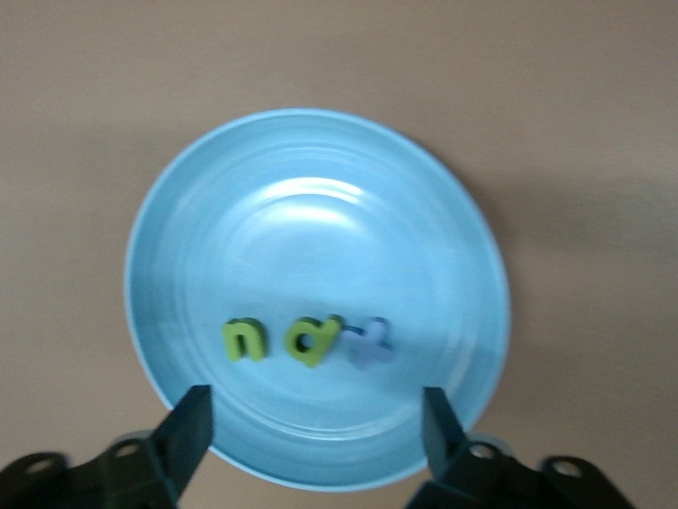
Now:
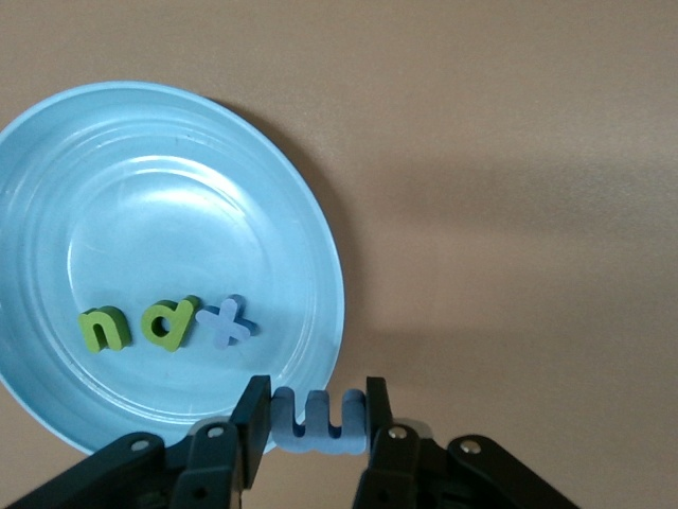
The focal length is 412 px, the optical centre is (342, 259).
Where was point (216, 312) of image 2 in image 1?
[360, 333]
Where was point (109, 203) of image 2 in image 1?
[262, 219]
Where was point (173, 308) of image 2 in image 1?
[318, 326]
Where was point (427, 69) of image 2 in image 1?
[606, 103]
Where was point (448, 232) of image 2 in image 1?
[611, 271]
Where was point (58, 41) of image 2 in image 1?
[230, 66]
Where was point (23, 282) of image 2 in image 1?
[175, 290]
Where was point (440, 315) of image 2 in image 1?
[592, 354]
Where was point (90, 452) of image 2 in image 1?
[227, 457]
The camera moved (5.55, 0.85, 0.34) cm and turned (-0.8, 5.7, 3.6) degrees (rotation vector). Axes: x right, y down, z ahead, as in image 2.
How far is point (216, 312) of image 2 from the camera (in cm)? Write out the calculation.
Same point in image 1: (360, 333)
Lens distortion: small
Corrected for the turn = (360, 333) rotated by (0.8, -5.7, -3.6) degrees = (323, 327)
Shift in x = 323 − 216 = 107 px
Pixels from centre = 323 − 342 = -19 px
Depth = (focal length × move right − pixels from centre × move ahead) / shift = (412 × 5.55 − (-19) × 0.34) / 107 = (2286.6 − (-6.46)) / 107 = 2293.06 / 107 = 21.4 cm
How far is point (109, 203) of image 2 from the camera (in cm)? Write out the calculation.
Same point in image 1: (262, 219)
Lens distortion: small
Corrected for the turn = (262, 219) rotated by (0.8, -5.7, -3.6) degrees = (216, 219)
Shift in x = 216 − 109 = 107 px
Pixels from centre = 216 − 342 = -126 px
Depth = (focal length × move right − pixels from centre × move ahead) / shift = (412 × 5.55 − (-126) × 0.34) / 107 = (2286.6 − (-42.84)) / 107 = 2329.44 / 107 = 21.8 cm
